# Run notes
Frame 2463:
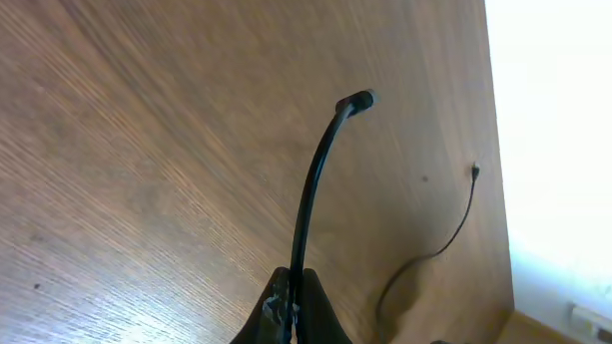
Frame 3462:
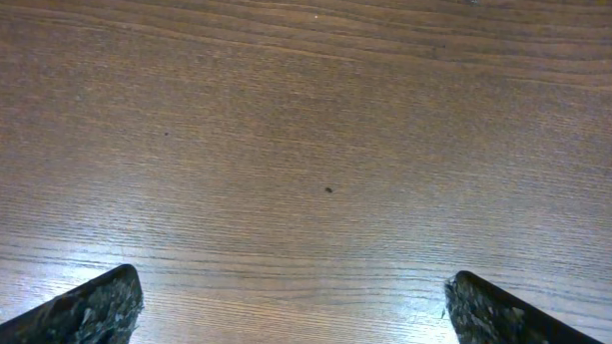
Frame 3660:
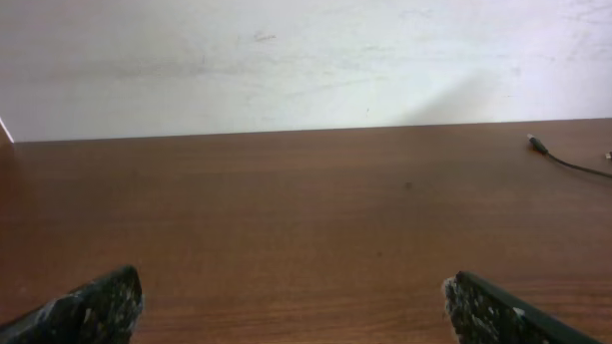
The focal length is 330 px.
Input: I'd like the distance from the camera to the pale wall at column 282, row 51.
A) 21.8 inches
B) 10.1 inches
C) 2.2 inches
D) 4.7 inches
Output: A) 21.8 inches
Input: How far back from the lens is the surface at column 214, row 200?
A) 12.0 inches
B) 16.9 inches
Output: B) 16.9 inches
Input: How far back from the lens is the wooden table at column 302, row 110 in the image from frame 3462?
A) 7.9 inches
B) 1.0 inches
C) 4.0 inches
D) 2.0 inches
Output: A) 7.9 inches
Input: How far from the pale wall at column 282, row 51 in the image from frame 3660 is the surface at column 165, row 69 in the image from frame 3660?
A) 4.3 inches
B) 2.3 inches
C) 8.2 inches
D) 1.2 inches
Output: C) 8.2 inches
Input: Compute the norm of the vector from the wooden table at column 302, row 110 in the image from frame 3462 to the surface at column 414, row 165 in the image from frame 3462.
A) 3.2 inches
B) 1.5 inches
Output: A) 3.2 inches
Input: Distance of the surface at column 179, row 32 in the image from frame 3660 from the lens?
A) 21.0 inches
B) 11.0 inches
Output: A) 21.0 inches
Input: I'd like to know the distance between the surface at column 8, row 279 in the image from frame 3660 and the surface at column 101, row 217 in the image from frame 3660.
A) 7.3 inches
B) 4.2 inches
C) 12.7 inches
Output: B) 4.2 inches
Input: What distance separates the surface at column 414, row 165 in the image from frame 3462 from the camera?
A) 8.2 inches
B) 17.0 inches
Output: A) 8.2 inches
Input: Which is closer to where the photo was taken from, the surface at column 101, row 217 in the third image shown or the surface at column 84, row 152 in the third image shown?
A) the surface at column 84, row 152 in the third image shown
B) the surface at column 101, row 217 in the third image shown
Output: B) the surface at column 101, row 217 in the third image shown
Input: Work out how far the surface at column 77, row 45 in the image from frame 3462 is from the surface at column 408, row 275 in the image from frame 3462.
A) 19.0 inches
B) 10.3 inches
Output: B) 10.3 inches
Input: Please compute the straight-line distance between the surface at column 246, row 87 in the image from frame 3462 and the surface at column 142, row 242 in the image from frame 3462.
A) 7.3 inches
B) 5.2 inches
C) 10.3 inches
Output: B) 5.2 inches
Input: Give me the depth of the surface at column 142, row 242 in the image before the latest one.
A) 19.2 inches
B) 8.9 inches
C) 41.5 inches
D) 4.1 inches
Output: B) 8.9 inches
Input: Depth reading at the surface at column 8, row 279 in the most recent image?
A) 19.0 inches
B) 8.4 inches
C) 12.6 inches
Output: C) 12.6 inches
